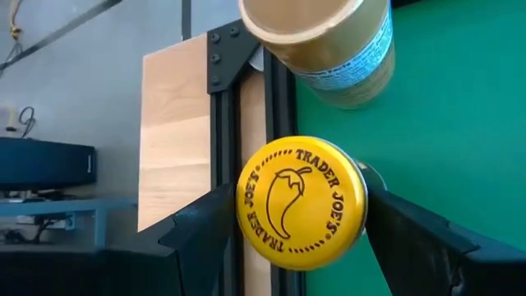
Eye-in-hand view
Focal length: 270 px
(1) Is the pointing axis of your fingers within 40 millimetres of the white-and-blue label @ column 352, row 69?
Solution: No.
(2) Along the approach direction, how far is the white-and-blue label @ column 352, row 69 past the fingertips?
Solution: It's 4.1 centimetres.
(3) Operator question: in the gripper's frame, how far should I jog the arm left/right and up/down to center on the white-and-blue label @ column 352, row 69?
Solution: Move 3.3 centimetres to the right and 4.8 centimetres up.
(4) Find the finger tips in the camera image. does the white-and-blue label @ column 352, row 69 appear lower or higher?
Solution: The white-and-blue label @ column 352, row 69 is higher in the camera image.
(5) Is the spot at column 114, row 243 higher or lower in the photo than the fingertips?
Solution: The spot at column 114, row 243 is lower in the photo.
